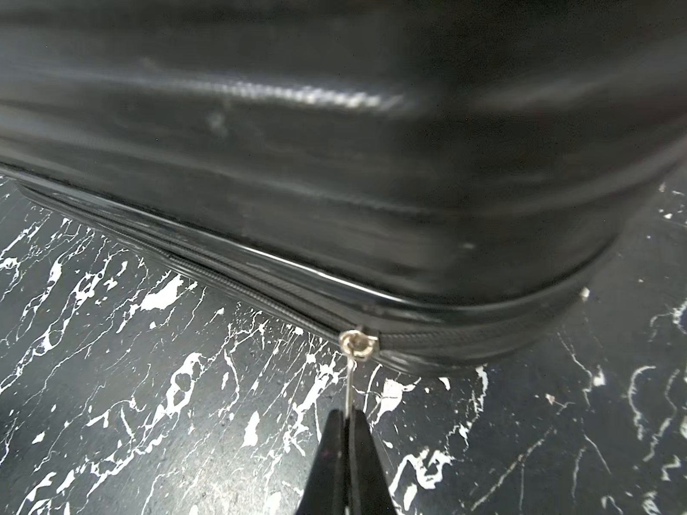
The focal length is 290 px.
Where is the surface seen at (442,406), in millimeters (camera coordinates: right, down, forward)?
(62, 86, 176)

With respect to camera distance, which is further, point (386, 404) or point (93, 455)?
point (93, 455)

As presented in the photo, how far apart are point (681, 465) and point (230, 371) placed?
10.59 inches

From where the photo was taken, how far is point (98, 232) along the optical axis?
32.5cm

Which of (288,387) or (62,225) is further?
(62,225)

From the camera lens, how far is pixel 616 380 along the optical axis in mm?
162

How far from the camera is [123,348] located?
0.251 metres

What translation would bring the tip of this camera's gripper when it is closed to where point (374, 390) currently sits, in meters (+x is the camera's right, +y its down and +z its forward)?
(0.017, 0.031, 0.095)

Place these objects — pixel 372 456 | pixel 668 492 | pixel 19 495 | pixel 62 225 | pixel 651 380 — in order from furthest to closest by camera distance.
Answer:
pixel 62 225
pixel 19 495
pixel 651 380
pixel 668 492
pixel 372 456

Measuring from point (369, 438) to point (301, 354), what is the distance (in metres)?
0.142

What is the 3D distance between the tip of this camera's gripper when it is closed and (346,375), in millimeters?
106

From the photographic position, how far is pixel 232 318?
23.9 centimetres

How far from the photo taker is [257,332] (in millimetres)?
228

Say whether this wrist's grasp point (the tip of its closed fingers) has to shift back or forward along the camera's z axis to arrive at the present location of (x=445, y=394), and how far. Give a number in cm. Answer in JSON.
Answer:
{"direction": "forward", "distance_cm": 8.4}

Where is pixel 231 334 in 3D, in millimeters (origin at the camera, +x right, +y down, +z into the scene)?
(-89, 57, 233)

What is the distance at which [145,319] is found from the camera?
0.848ft

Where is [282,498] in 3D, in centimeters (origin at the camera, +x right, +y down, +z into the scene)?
(-3.7, 13.7, 17.6)

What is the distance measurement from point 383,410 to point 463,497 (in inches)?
2.30

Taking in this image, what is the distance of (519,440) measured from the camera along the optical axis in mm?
161

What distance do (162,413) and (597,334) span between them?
0.302 meters

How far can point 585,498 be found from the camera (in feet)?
0.471

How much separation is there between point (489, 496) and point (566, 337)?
0.099 metres

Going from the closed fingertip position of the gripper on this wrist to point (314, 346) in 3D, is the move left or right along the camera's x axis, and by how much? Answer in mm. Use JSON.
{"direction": "left", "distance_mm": 24}

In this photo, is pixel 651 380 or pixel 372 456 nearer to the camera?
pixel 372 456

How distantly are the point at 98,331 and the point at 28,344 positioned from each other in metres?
0.078

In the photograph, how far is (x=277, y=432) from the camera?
0.632 ft

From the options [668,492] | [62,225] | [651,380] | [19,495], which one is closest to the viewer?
[668,492]
